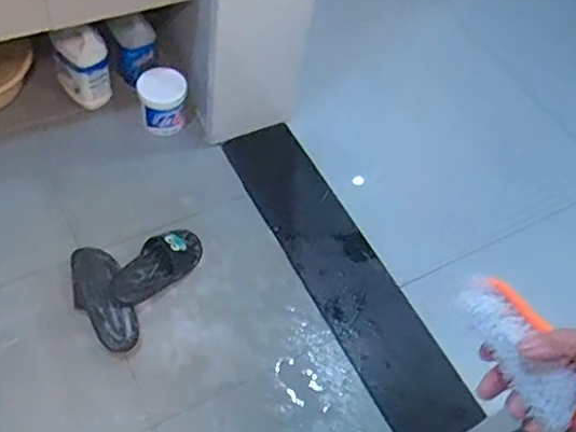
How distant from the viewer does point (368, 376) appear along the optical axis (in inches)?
48.53

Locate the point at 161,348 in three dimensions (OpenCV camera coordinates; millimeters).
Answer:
(-241, 252, 1176)

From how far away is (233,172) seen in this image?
1.456 meters

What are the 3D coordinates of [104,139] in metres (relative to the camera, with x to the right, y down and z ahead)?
(-0.450, -0.187, 1.511)

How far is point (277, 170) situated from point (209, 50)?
31.8 cm

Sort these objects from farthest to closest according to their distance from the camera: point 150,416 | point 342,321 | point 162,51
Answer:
point 162,51 → point 342,321 → point 150,416

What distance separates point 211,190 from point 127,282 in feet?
0.996

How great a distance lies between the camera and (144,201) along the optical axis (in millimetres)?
1383

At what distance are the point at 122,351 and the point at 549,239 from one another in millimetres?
1137

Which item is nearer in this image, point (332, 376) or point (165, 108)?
point (332, 376)

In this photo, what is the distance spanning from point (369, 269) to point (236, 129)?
0.455m

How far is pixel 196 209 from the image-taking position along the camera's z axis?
1369 millimetres

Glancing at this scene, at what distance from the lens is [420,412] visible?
120.8 centimetres

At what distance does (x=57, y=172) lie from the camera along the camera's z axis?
153.3 centimetres

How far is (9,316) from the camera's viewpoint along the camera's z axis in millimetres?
1228

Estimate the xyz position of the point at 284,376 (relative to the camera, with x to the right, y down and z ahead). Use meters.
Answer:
(-0.007, 0.317, 1.224)

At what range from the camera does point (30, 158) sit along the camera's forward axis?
1507 millimetres

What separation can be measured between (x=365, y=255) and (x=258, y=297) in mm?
253

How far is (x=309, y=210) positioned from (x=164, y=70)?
1.503ft

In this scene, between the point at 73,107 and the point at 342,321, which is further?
the point at 73,107

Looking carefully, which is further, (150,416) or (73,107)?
(73,107)

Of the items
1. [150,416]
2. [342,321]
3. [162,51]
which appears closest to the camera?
[150,416]

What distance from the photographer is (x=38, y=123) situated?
4.868 ft
